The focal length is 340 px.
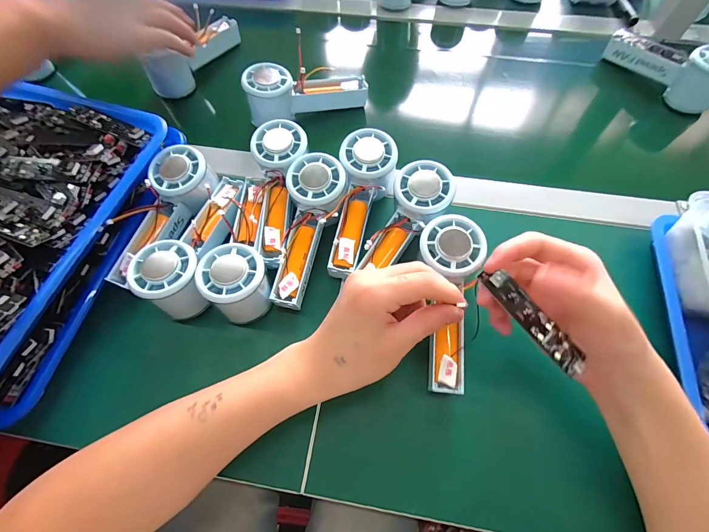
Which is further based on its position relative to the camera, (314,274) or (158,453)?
(314,274)

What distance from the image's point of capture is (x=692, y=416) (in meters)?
0.226

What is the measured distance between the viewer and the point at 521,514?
0.282 m

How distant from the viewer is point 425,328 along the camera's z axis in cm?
24.7

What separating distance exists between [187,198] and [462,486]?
380 millimetres

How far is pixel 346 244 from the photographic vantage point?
33.6cm

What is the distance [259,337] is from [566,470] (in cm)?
28.8

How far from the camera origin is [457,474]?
0.287 metres

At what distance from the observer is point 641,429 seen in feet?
0.778

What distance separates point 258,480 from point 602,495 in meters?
0.269

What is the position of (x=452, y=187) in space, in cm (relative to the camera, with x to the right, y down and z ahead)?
(9.3, -7.4, 32.6)

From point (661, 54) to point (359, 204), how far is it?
44.5cm

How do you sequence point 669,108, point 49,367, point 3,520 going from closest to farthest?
point 3,520 → point 49,367 → point 669,108

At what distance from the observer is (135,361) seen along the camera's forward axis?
33.8 cm

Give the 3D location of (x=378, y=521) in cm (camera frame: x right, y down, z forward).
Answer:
(2.8, 29.9, 40.1)

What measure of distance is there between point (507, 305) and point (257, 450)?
22.8cm

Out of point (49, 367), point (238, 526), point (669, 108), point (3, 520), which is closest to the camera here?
point (3, 520)

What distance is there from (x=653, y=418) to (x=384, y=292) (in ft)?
0.660

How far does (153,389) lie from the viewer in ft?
1.111

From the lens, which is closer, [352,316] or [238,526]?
[352,316]

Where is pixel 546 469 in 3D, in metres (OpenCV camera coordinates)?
(0.159, 0.168, 0.285)

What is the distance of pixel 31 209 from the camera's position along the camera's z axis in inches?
11.86
